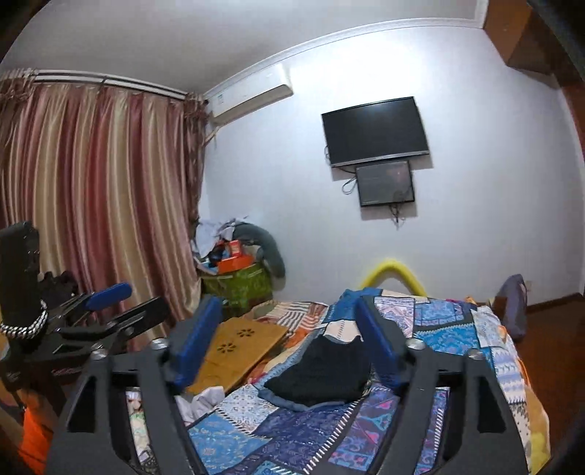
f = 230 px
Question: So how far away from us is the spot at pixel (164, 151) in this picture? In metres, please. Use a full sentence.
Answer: The spot at pixel (164, 151) sits 1.72 meters from the camera.

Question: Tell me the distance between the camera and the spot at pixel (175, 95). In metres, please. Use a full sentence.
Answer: Measured from the camera, the spot at pixel (175, 95) is 1.79 meters away.

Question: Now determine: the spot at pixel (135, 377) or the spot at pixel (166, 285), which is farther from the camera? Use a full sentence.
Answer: Seen from the camera, of the spot at pixel (135, 377) and the spot at pixel (166, 285) the further one is the spot at pixel (166, 285).

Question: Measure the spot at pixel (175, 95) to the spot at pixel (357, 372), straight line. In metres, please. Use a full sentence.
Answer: distance from the spot at pixel (175, 95) to the spot at pixel (357, 372) is roughly 2.65 meters

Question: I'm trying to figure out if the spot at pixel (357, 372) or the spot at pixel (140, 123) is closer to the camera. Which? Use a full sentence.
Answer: Comparing the spot at pixel (357, 372) with the spot at pixel (140, 123), the nearer to the camera is the spot at pixel (357, 372).

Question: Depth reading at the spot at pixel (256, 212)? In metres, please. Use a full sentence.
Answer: The spot at pixel (256, 212) sits 2.01 meters from the camera.

